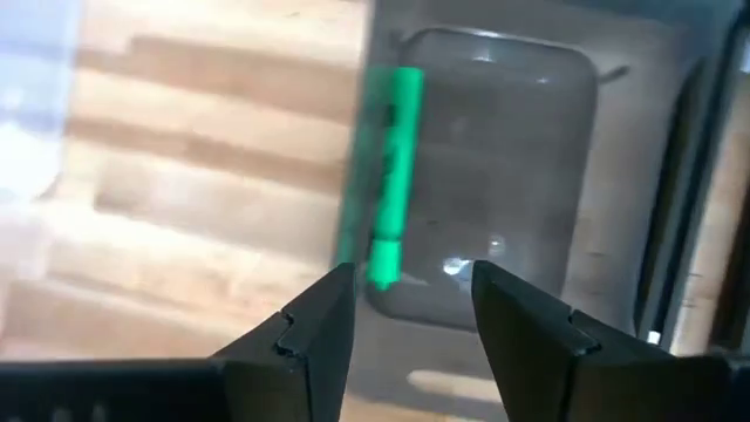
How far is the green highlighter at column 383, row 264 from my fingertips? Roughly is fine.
approximately 105 mm
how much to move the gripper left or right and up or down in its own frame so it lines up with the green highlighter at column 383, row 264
10 mm left, 47 mm down
